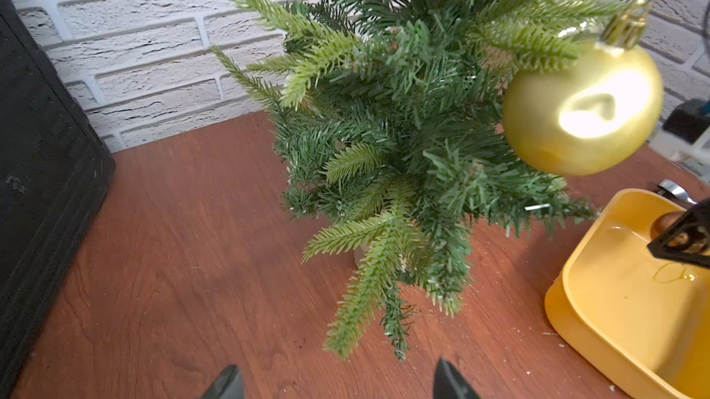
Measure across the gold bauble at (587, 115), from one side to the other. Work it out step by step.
True span: about 4.1 cm
Opposite edges: (564, 69), (613, 165)
Span in the image = sqrt((613 - 564)^2 + (165 - 69)^2) = 108 px
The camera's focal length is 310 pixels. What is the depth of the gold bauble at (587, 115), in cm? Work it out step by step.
Depth = focal length * true span / span in the image = 310 * 4.1 / 108 = 11.8 cm
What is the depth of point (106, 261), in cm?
39.7
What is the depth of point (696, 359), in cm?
34.4
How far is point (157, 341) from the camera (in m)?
0.345
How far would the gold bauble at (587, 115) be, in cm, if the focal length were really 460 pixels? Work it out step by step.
Depth = focal length * true span / span in the image = 460 * 4.1 / 108 = 17.5 cm
